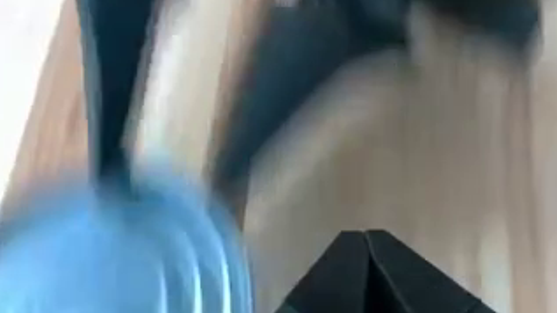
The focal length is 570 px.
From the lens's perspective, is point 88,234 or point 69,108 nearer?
point 88,234

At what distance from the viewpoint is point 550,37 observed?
20.7 cm

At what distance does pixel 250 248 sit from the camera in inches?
7.44

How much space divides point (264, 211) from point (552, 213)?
0.314ft

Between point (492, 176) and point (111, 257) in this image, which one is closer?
point (111, 257)

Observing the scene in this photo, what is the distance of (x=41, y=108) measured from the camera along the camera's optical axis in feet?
0.721

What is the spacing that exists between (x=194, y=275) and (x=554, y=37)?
15.6cm

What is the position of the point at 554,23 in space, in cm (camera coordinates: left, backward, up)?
(-10.5, -20.9, 5.0)

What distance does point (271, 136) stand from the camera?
6.70 inches

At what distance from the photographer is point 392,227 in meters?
0.186

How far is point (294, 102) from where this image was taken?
6.47 inches

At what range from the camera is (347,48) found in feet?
0.500

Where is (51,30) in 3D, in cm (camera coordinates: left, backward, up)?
(9.0, -23.4, 5.0)

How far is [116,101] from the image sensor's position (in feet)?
0.472

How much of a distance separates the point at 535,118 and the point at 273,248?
0.102m

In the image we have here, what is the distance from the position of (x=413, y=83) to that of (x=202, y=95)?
0.078 m

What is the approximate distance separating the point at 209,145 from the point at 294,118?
0.050m

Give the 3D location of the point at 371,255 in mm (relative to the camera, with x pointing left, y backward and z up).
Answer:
(-15, -91, -16)

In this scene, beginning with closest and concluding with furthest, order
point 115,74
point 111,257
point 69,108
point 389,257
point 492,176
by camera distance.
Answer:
1. point 389,257
2. point 115,74
3. point 111,257
4. point 492,176
5. point 69,108

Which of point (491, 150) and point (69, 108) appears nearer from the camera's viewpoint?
point (491, 150)

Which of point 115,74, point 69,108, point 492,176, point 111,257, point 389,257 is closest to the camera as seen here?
point 389,257

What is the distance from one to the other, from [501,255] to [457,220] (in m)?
0.018

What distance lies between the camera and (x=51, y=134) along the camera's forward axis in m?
0.215
